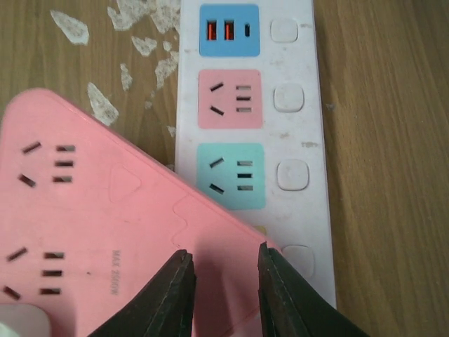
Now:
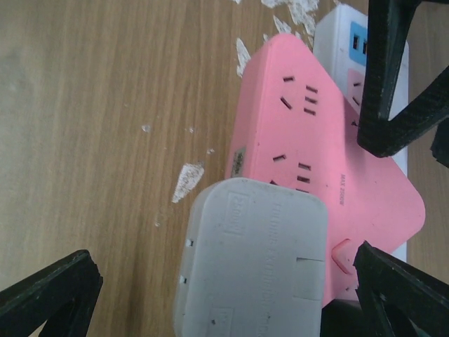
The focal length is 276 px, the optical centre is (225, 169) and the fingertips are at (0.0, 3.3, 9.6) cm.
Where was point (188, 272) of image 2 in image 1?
out of view
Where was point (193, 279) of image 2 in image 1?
out of view
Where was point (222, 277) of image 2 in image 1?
out of view
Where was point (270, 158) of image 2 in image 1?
[2, 258]
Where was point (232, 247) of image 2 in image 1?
out of view
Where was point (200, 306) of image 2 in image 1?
out of view
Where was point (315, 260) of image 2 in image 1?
out of view
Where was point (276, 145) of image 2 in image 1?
[11, 240]
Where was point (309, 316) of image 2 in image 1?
out of view
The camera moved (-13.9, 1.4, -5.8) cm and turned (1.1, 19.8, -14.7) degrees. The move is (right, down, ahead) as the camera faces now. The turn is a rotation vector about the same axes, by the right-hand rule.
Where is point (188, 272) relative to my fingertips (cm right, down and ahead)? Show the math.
Same point in image 1: out of view, so can't triangulate
Depth ~ 9.0 cm
Right of the camera = (x - centre x) * depth / focal length = (188 - 225) * 9.0 / 276 = -1.2 cm
Down from the camera = (y - centre y) * depth / focal length = (272 - 169) * 9.0 / 276 = 3.4 cm
Offset = (right, down, depth) - fingertips = (-1.2, 3.4, 9.0) - (0.0, 3.3, 9.6) = (-1.2, 0.1, -0.6) cm
If I closed now, would that point be between the fingertips? yes
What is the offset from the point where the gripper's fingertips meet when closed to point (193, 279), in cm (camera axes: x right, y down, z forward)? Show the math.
Same point in image 1: out of view, so can't triangulate
Depth ~ 8.8 cm
Right of the camera = (x - centre x) * depth / focal length = (193 - 225) * 8.8 / 276 = -1.0 cm
Down from the camera = (y - centre y) * depth / focal length = (279 - 169) * 8.8 / 276 = 3.5 cm
Offset = (right, down, depth) - fingertips = (-1.0, 3.5, 8.8) - (0.0, 3.3, 9.6) = (-1.0, 0.2, -0.8) cm
If I closed now, would that point be between the fingertips? yes
